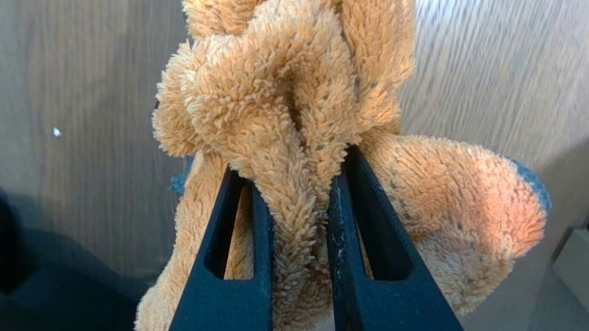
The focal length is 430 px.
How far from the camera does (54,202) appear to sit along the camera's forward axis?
48.5 centimetres

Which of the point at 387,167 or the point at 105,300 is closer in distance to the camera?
the point at 387,167

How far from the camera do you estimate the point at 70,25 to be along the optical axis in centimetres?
39.8

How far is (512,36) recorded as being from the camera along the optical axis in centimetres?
41.5

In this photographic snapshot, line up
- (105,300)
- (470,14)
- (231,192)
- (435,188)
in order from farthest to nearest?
(105,300), (470,14), (435,188), (231,192)

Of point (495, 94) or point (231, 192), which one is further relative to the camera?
point (495, 94)

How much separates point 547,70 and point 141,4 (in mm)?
392

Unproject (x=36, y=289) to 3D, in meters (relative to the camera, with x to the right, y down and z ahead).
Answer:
(-0.264, 0.127, 0.414)

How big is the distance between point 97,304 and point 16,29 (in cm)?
30.0

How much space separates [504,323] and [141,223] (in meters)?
0.464

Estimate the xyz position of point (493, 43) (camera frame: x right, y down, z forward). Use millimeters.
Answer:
(187, -116, 420)

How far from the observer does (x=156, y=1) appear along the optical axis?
0.392 metres

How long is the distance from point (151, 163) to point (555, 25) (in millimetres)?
422

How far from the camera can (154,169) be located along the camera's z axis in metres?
0.470

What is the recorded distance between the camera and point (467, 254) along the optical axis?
0.132 m

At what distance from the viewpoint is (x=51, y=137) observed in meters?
0.449

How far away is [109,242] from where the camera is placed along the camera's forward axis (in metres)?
0.512

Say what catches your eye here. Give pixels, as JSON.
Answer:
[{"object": "fluffy orange-yellow microfibre cloth", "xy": [292, 71]}]
